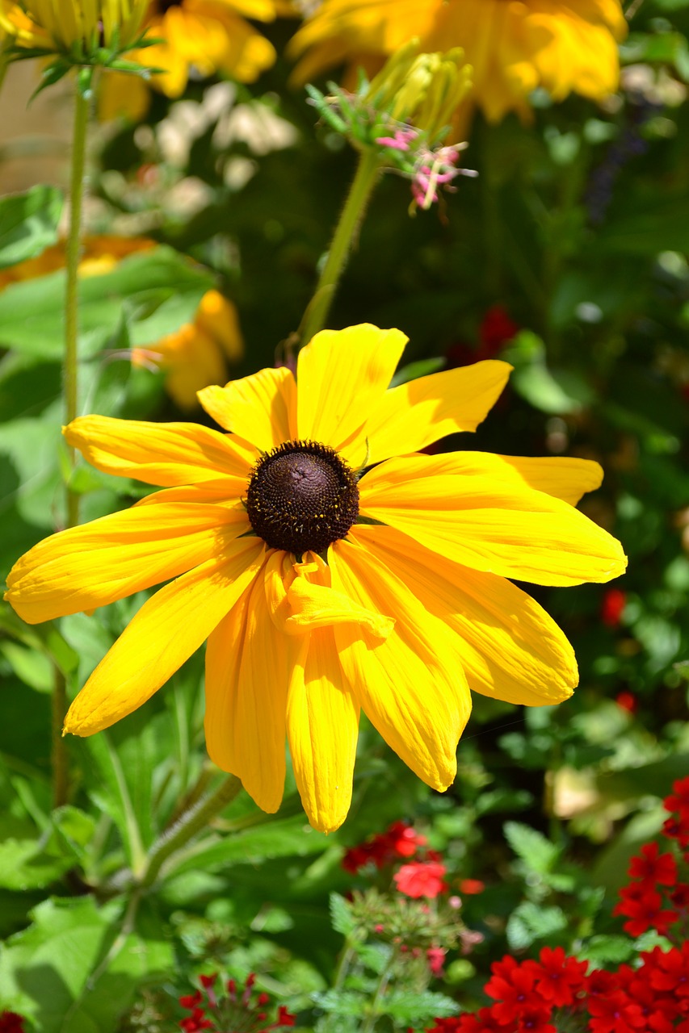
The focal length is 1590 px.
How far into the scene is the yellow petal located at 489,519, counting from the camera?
Depth: 28.2 cm.
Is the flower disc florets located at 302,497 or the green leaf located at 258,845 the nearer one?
the flower disc florets
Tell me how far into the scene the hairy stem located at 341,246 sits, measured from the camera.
Roughly 32.0 cm from the viewpoint.
